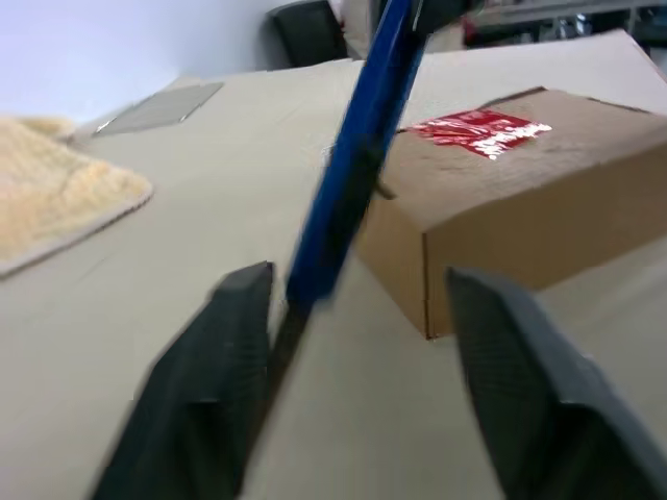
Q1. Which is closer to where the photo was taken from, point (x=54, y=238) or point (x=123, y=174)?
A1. point (x=54, y=238)

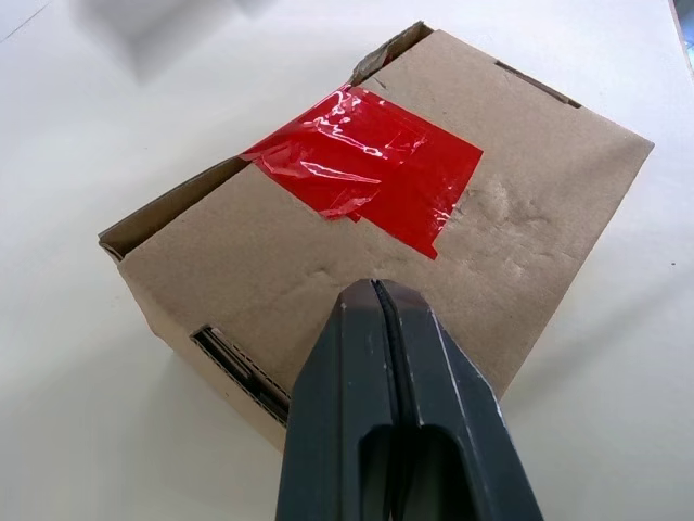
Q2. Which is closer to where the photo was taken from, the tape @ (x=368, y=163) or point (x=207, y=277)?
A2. point (x=207, y=277)

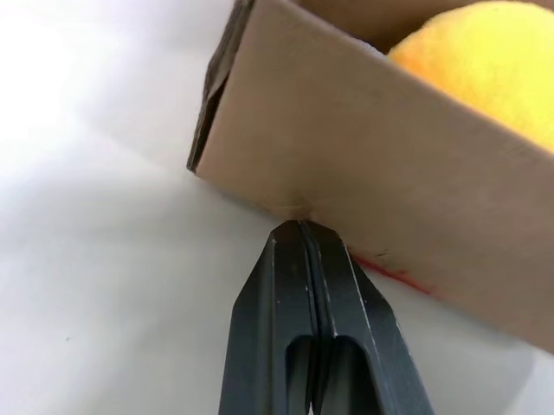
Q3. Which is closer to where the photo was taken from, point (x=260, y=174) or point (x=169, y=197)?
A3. point (x=260, y=174)

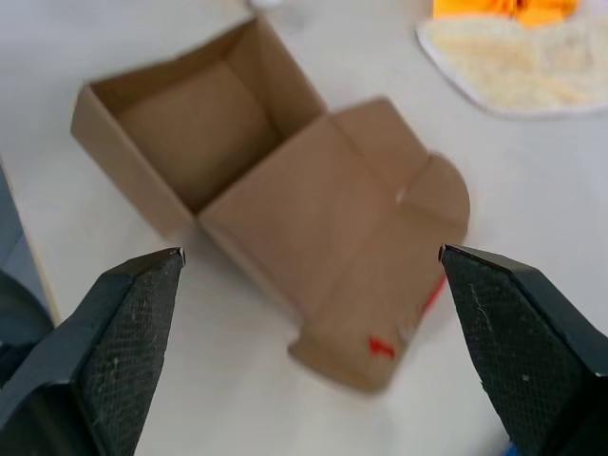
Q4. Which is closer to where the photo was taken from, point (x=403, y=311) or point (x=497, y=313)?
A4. point (x=497, y=313)

